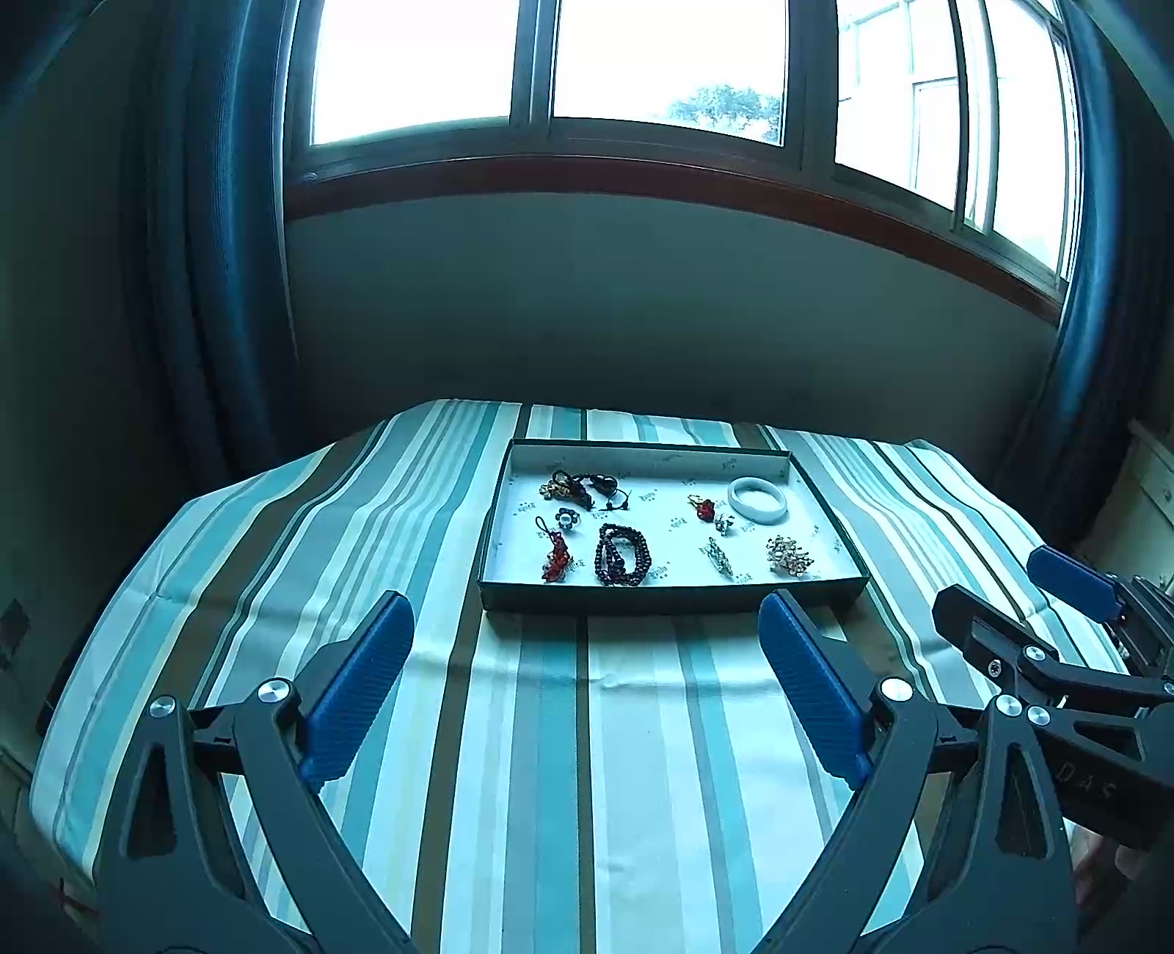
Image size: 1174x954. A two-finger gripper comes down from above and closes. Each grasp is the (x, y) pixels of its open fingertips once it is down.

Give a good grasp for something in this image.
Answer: [[538, 486], [601, 499]]

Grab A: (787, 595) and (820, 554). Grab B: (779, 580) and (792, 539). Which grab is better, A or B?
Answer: B

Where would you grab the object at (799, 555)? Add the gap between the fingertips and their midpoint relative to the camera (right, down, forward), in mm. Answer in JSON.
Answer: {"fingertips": [[768, 582], [806, 545]], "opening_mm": 76, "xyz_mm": [189, 82, 388]}

